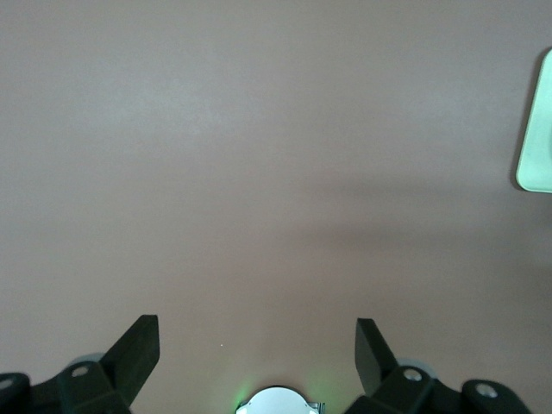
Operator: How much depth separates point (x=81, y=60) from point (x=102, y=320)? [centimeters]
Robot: 10.2 cm more distance.
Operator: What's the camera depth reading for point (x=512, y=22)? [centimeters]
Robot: About 59.4 cm from the camera.
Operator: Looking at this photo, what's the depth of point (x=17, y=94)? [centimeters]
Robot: Depth: 62.0 cm.
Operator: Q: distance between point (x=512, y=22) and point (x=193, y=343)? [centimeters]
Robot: approx 87.7 cm
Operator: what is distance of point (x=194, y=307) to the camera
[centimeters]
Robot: The depth is 70.3 cm.
